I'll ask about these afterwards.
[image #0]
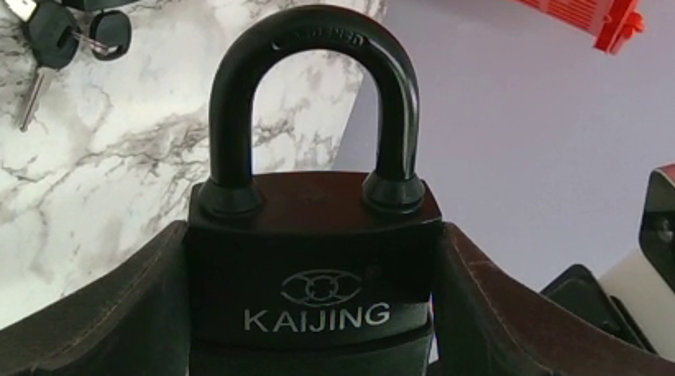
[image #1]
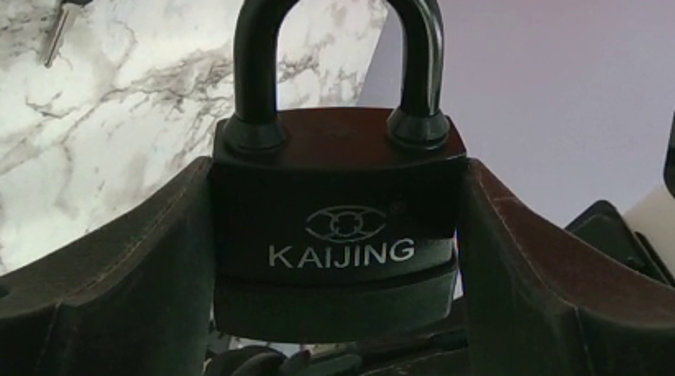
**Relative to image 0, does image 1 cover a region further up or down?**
down

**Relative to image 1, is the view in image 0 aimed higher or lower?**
higher

